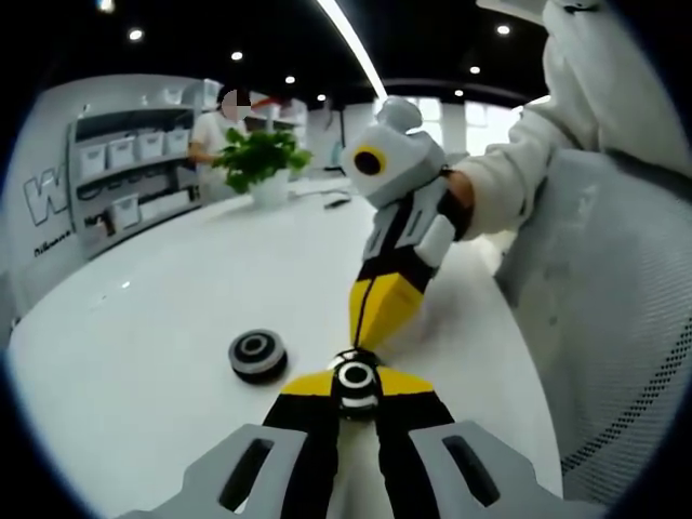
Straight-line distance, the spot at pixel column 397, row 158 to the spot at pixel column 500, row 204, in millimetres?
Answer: 131 mm
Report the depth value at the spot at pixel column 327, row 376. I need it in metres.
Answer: 0.106 m
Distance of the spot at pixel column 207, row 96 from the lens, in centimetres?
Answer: 173.0 cm
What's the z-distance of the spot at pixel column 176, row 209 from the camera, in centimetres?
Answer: 185.7 cm
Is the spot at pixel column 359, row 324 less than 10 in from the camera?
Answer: yes
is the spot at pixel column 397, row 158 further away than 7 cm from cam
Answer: yes
